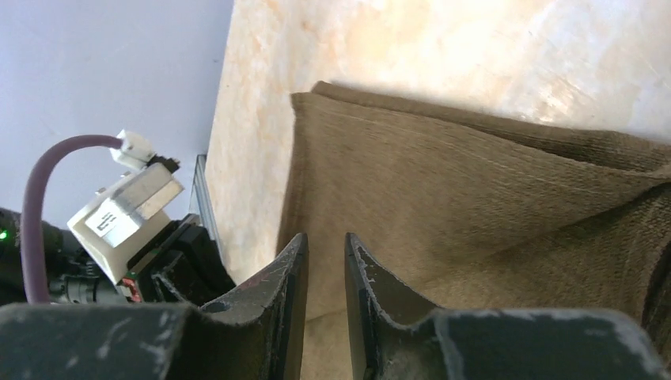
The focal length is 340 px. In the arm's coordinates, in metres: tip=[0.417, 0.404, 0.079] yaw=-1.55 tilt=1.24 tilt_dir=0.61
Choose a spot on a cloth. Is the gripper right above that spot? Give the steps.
Cloth: pixel (509, 211)
Where the gripper would land: (417, 234)
Error right in the image: about 0.052 m
Error up in the image: about 0.012 m
Image right, in the arm's axes = (cos(yaw), sin(yaw)) = (cos(-1.55), sin(-1.55)) = (0.021, -1.000)
Image up, in the arm's axes = (-sin(yaw), cos(yaw)) = (1.000, 0.021)
Move = error right * image right + error up * image up = 0.052 * (0.021, -1.000) + 0.012 * (1.000, 0.021) = (0.013, -0.052) m
New position = tip + move = (0.417, 0.404) + (0.013, -0.052) = (0.430, 0.352) m
Distance to move = sqrt(0.013^2 + (-0.052)^2) = 0.054 m
Lined up (within 0.02 m)? 0.054 >= 0.02, so no
